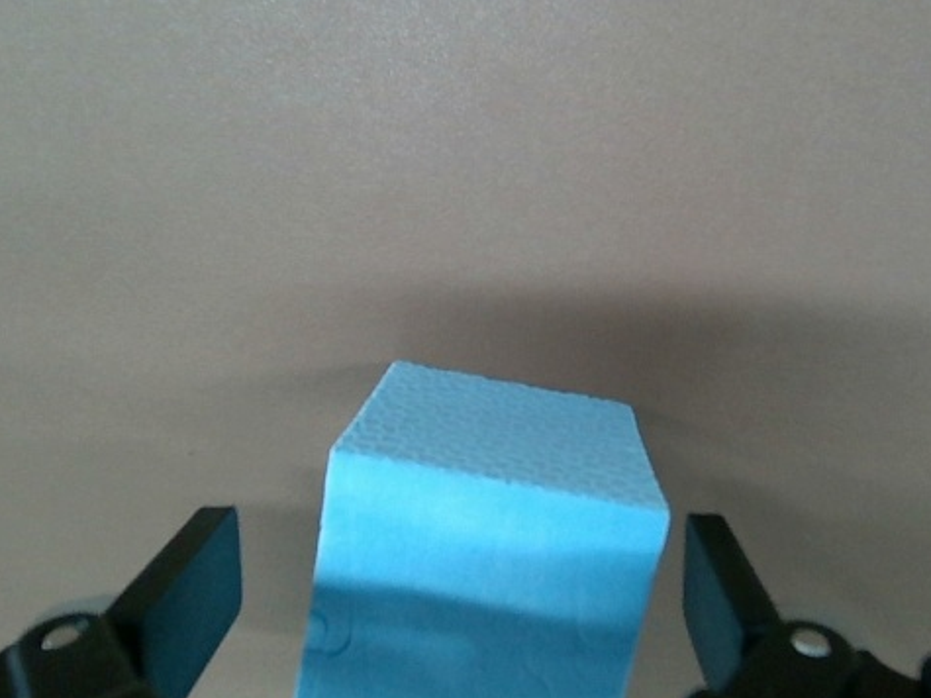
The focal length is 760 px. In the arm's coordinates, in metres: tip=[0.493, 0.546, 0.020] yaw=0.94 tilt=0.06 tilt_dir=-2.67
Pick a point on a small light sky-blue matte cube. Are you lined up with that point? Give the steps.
Small light sky-blue matte cube: at (485, 553)
Spot straight below the gripper: (468, 528)
Error right in the picture ≈ 0.007 m
Error up in the picture ≈ 0.011 m, ignoring height (the point only appears below the landing spot because of the viewpoint)
Picture right, in the arm's axes = (cos(yaw), sin(yaw)) = (cos(0.94), sin(0.94)) = (0.590, 0.808)
Picture up, in the arm's axes = (-sin(yaw), cos(yaw)) = (-0.808, 0.590)
Move = error right * picture right + error up * picture up = 0.007 * (0.590, 0.808) + 0.011 * (-0.808, 0.590) = (-0.005, 0.012) m
Target = tip + move = (0.493, 0.546) + (-0.005, 0.012) = (0.488, 0.558) m
Distance to move = sqrt((-0.005)^2 + 0.012^2) = 0.013 m
Lined up (within 0.02 m)? 0.013 < 0.02, so yes
